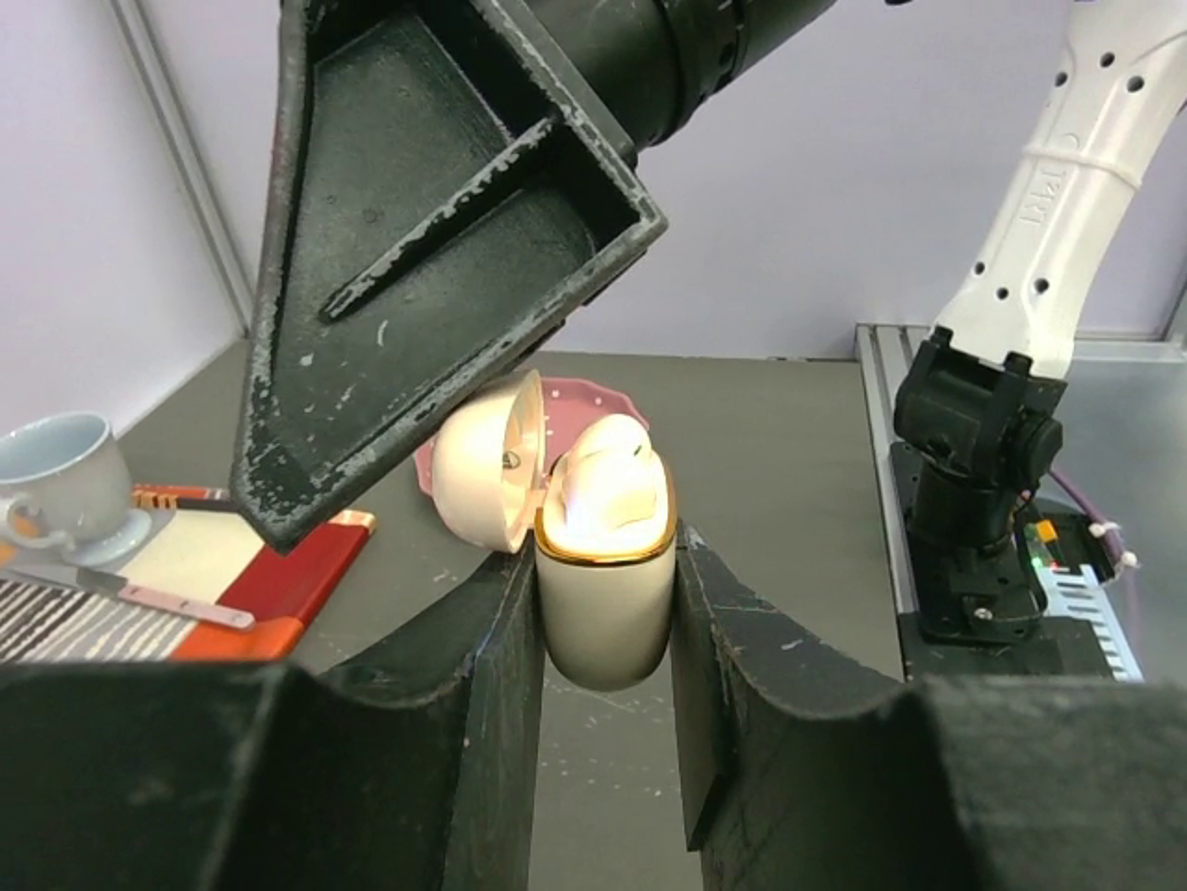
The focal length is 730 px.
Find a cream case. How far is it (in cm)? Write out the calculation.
Pixel: (599, 515)
Edge pixels: (479, 391), (668, 635)
Size in the image = √((668 − 479)² + (635 − 391)²) = 309 px
Actual size ≈ 5.0 cm
Depth = focal length × actual size ÷ size in the image = 730 × 5.0 ÷ 309 = 11.8 cm
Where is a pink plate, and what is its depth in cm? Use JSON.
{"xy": [575, 403], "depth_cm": 67.1}
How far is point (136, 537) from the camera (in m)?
0.57
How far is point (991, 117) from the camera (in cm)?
62.9
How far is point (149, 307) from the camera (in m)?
0.77
